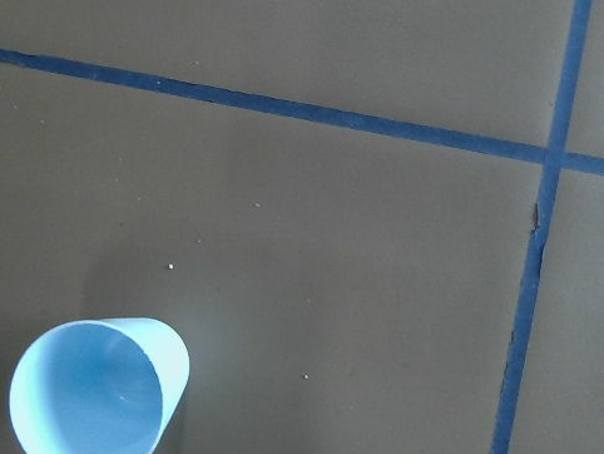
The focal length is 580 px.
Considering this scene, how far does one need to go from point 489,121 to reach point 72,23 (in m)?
0.27

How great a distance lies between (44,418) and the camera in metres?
0.30

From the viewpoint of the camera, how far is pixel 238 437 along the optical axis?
1.166 feet

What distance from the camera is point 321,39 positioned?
13.95 inches

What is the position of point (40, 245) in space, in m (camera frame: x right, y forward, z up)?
(-0.164, 0.364, -0.011)

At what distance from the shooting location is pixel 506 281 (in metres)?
0.35

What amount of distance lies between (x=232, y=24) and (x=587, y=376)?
30.1cm

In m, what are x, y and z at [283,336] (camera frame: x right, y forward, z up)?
(-0.011, 0.354, -0.067)

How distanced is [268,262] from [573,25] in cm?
23.2

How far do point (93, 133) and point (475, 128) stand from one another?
0.776 feet

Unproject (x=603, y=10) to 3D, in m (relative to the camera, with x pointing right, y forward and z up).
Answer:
(0.181, 0.344, 0.130)

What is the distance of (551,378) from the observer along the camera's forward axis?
0.34 meters

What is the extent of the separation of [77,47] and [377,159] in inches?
8.00

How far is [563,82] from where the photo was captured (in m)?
0.34

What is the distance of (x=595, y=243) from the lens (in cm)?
34.3

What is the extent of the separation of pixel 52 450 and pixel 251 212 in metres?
0.17

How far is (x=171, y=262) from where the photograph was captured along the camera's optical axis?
0.36 m

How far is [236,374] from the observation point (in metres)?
0.36
